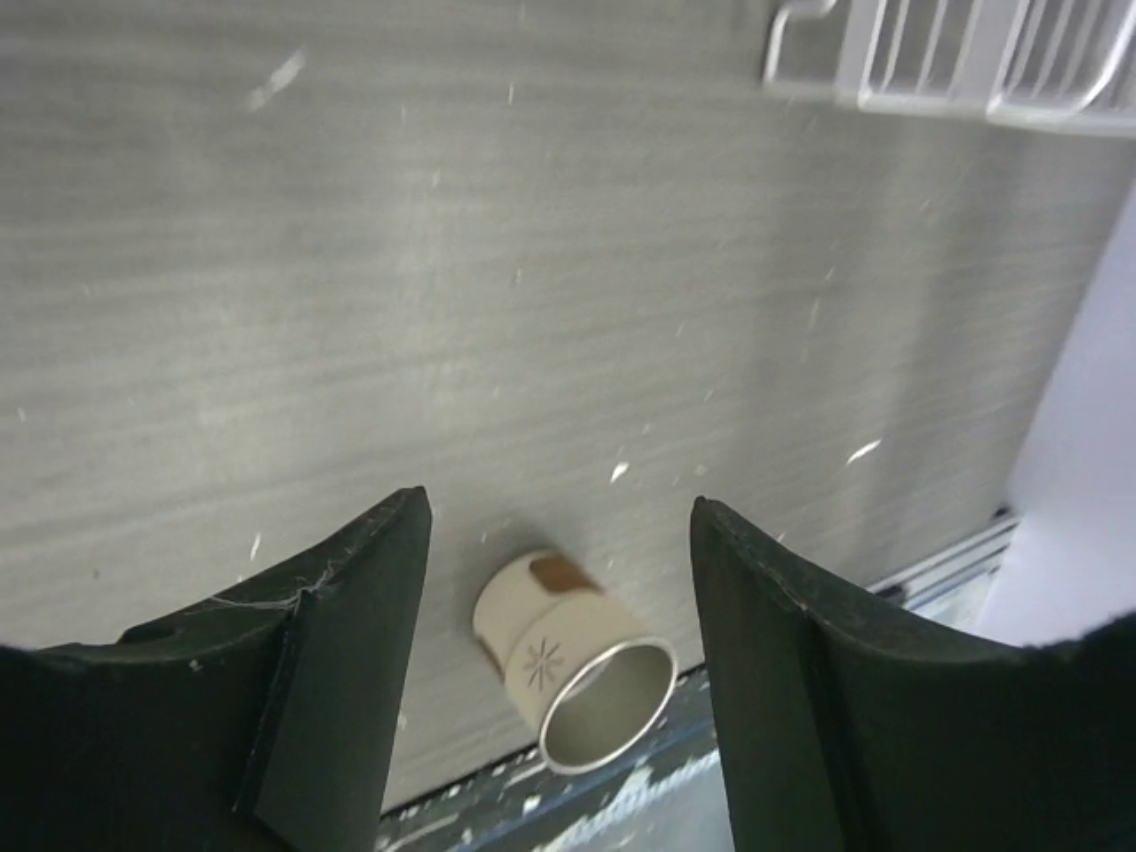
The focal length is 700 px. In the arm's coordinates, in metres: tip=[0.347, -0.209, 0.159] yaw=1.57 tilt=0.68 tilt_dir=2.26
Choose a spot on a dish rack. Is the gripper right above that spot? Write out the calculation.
Dish rack: at (920, 45)
Where the gripper would land: (353, 318)
Offset right in the image ≈ 0.315 m
Offset up in the image ≈ 0.101 m
Image right, in the arm's axes = (cos(yaw), sin(yaw)) = (cos(1.57), sin(1.57)) = (0.001, 1.000)
Image up, in the arm's axes = (-sin(yaw), cos(yaw)) = (-1.000, 0.001)
Move = offset right × image right + offset up × image up = 0.315 × (0.001, 1.000) + 0.101 × (-1.000, 0.001) = (-0.101, 0.315) m
Target = tip + move = (0.347, -0.209) + (-0.101, 0.315) = (0.246, 0.106) m
Distance to move = √((-0.101)² + 0.315²) = 0.331 m
Lined up (within 0.02 m)? 0.331 ≥ 0.02, so no
